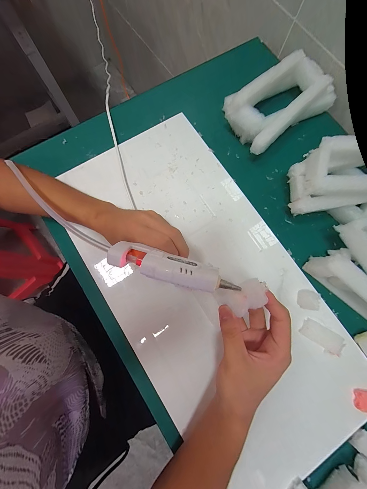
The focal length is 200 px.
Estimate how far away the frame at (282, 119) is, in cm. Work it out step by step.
Edge pixels: (237, 136), (329, 75)
Physical size: about 21.1 cm
Size in the image = sqrt((329 - 237)^2 + (136 - 75)^2) = 110 px
Depth = focal length * physical size / size in the image = 200 * 21.1 / 110 = 38.4 cm
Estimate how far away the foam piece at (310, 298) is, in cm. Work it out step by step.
Edge pixels: (296, 300), (320, 300)
Physical size: about 3.9 cm
Size in the image = 320 - 296 = 24 px
Depth = focal length * physical size / size in the image = 200 * 3.9 / 24 = 32.5 cm
